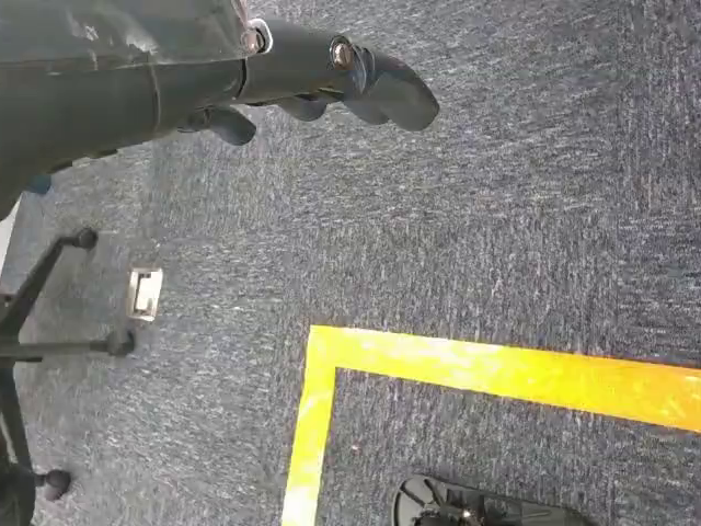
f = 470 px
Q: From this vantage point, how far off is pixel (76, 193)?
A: approximately 54.5 inches
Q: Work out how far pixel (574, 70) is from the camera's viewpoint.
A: approximately 24.7 inches
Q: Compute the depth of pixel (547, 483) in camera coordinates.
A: approximately 20.9 inches
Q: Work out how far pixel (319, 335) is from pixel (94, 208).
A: approximately 35.8 inches
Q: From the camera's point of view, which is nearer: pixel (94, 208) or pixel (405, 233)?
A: pixel (405, 233)
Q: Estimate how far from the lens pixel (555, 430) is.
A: approximately 21.2 inches
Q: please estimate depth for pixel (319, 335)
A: approximately 29.4 inches
